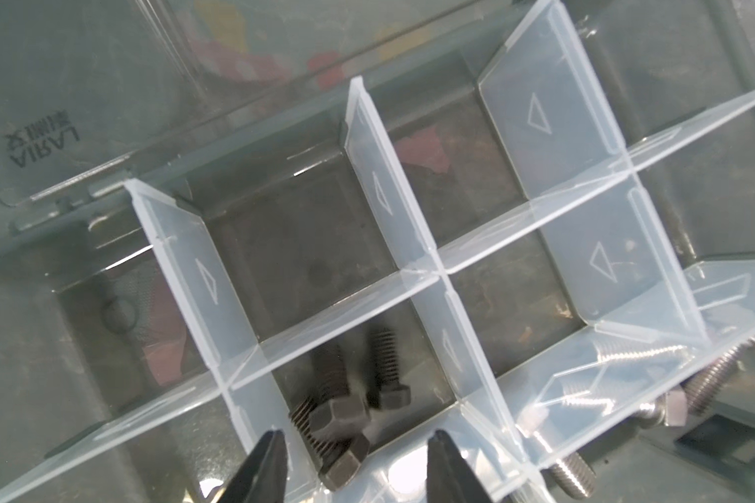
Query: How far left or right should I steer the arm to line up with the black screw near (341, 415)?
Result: Probably 3 mm left.
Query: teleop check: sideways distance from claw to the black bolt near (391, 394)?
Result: Should be 17 mm right.
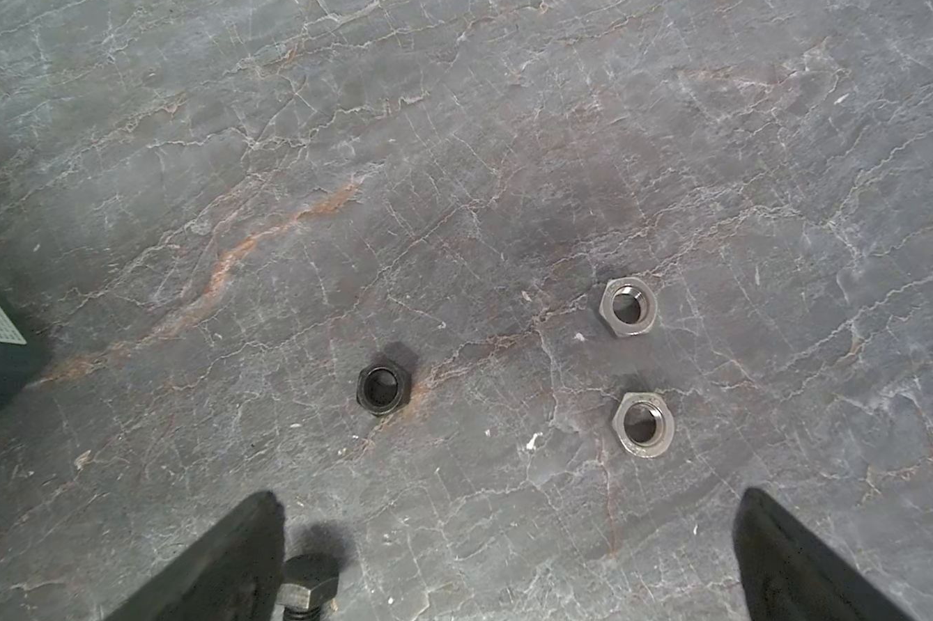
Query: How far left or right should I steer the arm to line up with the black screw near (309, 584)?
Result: Probably 73 mm left.
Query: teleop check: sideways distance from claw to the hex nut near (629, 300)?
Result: Should be 57 mm right.
